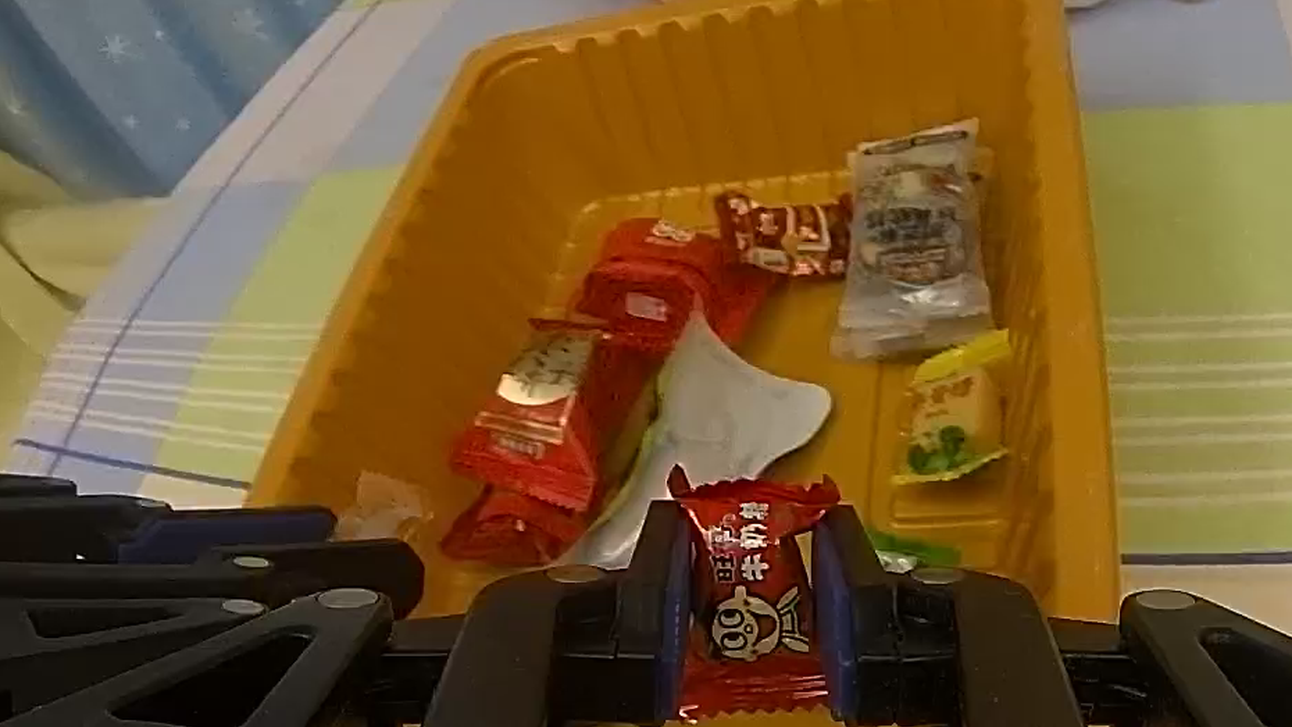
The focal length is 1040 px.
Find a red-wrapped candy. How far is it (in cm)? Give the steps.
Location: (749, 658)
Endpoints: (754, 480), (754, 709)
Apparent span = 709 − 480 = 229 px
Real span ≈ 3.0 cm
Depth = focal length × real span ÷ apparent span = 1040 × 3.0 ÷ 229 = 13.6 cm
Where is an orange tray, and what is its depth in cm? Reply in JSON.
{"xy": [563, 131], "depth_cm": 38.0}
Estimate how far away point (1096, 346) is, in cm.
20.7
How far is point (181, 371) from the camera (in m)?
0.415
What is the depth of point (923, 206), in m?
0.311
